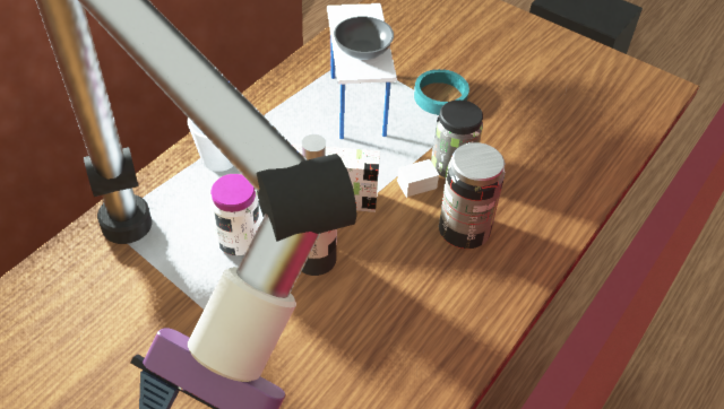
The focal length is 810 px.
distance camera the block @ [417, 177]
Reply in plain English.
Maybe 121.4 centimetres.
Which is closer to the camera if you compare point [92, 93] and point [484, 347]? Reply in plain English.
Point [92, 93] is nearer.
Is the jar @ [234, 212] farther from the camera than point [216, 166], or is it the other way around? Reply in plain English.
Point [216, 166], I'd say.
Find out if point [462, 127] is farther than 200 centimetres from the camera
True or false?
False.
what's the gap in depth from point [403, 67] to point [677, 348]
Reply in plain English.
Close to 70.7 centimetres.
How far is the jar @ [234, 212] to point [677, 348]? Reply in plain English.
Around 150.6 centimetres.
